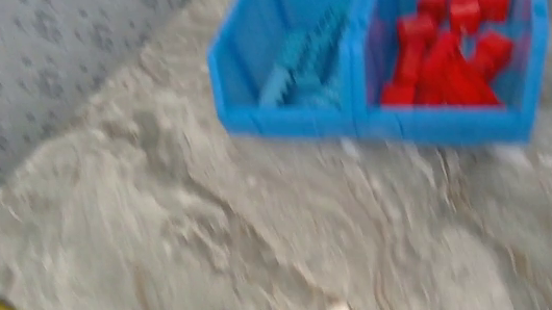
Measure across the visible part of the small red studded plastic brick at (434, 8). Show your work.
Actual span ≈ 3.4 cm
Edges: (417, 8), (447, 8)
Apparent span = 447 - 417 = 30 px
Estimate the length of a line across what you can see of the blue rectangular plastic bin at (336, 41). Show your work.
Actual span ≈ 30.0 cm
Edges: (215, 41), (547, 41)
Apparent span = 547 - 215 = 332 px
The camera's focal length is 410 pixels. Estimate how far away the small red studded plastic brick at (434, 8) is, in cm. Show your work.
Depth = focal length * actual span / apparent span = 410 * 3.4 / 30 = 46.5 cm
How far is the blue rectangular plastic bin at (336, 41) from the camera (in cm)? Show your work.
Depth = focal length * actual span / apparent span = 410 * 30.0 / 332 = 37.0 cm
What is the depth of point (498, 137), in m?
0.36
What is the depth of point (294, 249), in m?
0.39
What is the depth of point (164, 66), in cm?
63.0
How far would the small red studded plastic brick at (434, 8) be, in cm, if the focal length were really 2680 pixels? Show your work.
Depth = focal length * actual span / apparent span = 2680 * 3.4 / 30 = 303.7 cm
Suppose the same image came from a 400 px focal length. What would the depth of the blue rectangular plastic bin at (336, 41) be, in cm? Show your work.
Depth = focal length * actual span / apparent span = 400 * 30.0 / 332 = 36.1 cm
